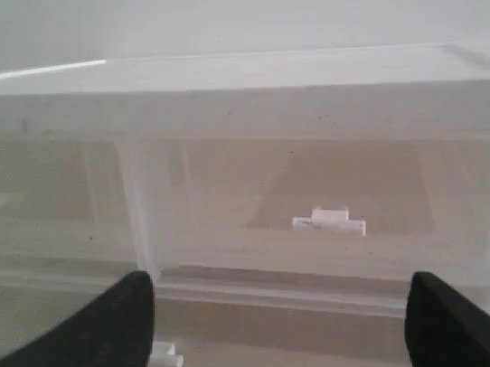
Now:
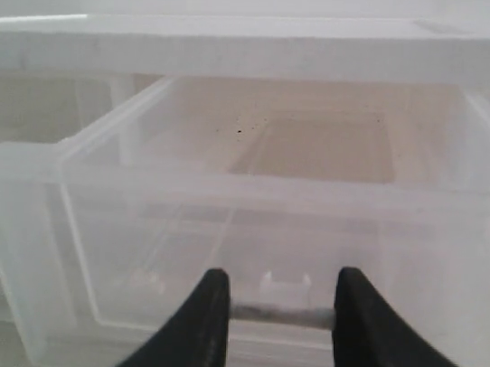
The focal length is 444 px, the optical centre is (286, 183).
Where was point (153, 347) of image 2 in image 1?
on the gripper
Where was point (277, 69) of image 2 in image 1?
[296, 121]
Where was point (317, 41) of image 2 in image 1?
[339, 89]
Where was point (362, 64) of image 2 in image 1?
[391, 113]
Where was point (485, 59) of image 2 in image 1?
out of view
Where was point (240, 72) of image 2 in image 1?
[255, 127]
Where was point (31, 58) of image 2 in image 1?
[32, 121]
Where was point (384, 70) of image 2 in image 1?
[418, 118]
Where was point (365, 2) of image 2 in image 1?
[387, 28]
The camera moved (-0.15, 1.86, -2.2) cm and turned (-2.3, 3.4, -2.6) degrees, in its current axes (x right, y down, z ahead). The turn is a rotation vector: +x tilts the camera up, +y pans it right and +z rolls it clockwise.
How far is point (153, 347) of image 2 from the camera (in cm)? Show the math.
Same point in image 1: it moves with the camera, so can't triangulate
Depth ≈ 7.8 cm
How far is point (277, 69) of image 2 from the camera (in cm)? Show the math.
Same point in image 1: (296, 121)
Lens distortion: small
Without the rotation = (296, 121) rotated by (2.3, -3.4, 2.6) degrees = (273, 103)
Shift in y = 103 − 69 = 34 px
Pixels from centre = 103 − 183 = -80 px
Depth = (focal length × move down − pixels from centre × move ahead) / shift = (444 × 1.86 − (-80) × (-2.2)) / 34 = (825.84 − 176) / 34 = 649.84 / 34 = 19.1 cm
